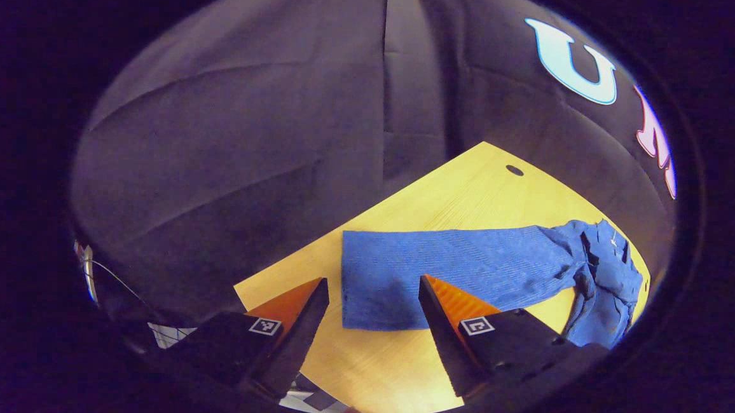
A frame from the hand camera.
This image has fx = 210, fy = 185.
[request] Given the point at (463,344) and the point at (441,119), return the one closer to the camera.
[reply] point at (463,344)
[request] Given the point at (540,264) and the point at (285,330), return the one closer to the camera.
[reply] point at (285,330)
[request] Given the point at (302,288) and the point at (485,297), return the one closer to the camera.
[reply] point at (302,288)
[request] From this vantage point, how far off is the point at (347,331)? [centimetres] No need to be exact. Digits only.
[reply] 14
